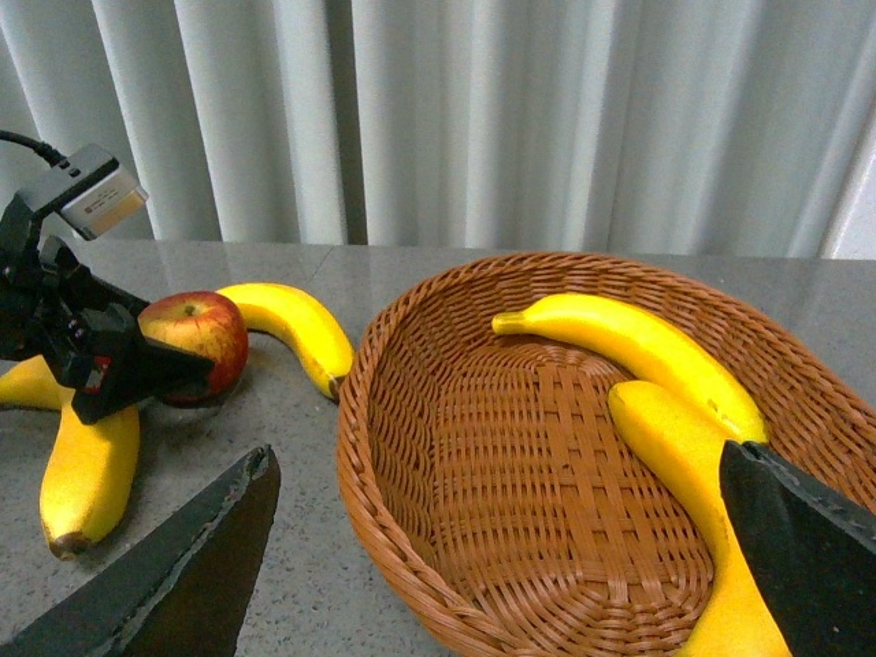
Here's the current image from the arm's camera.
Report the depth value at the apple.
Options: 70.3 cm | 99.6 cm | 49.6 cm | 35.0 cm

35.0 cm

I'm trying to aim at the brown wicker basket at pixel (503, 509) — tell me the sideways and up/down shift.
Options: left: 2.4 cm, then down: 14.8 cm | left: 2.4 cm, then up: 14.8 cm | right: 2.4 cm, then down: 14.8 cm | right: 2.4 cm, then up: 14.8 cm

right: 2.4 cm, then down: 14.8 cm

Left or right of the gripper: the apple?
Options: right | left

left

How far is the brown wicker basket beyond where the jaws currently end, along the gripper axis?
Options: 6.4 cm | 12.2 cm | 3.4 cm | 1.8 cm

12.2 cm

